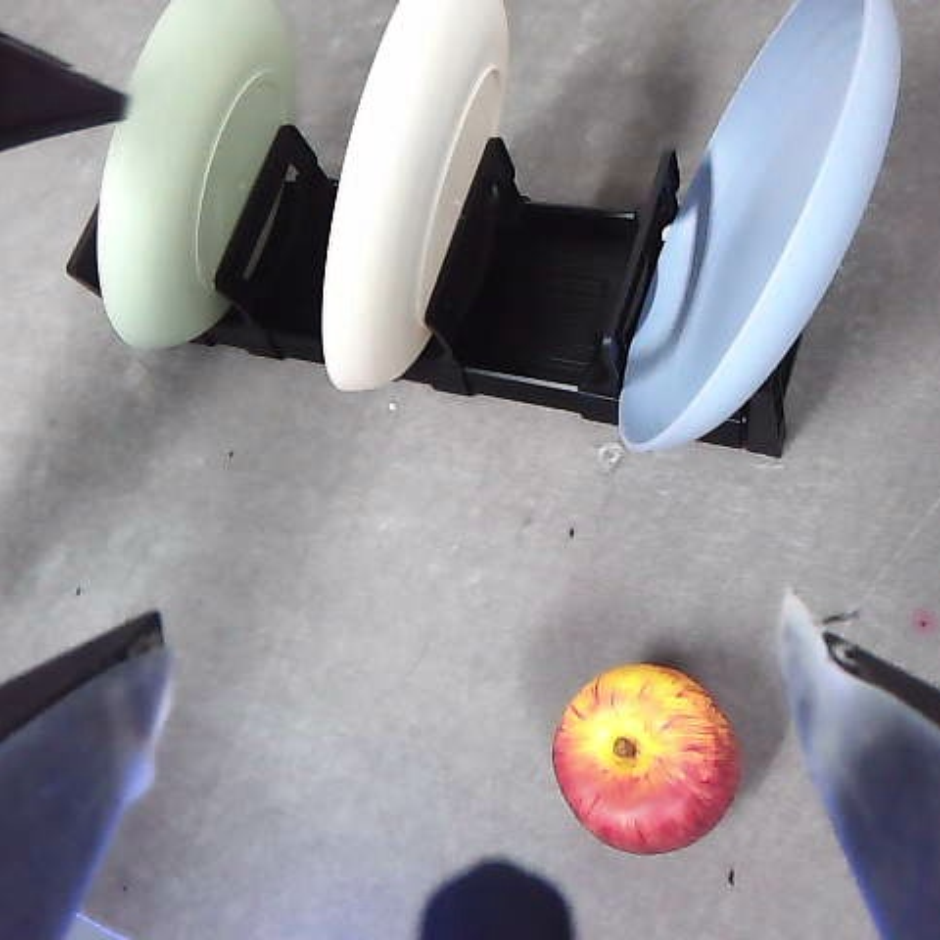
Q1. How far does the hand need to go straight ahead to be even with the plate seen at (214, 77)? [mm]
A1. Roughly 332 mm.

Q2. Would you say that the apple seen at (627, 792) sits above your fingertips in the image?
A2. No.

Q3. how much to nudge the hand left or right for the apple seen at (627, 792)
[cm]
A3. Right by 1.3 cm.

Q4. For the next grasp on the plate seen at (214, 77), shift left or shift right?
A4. Left.

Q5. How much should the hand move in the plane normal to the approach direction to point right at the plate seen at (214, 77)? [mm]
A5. Left by 124 mm, up by 92 mm.

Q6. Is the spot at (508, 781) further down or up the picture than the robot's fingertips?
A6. Down.

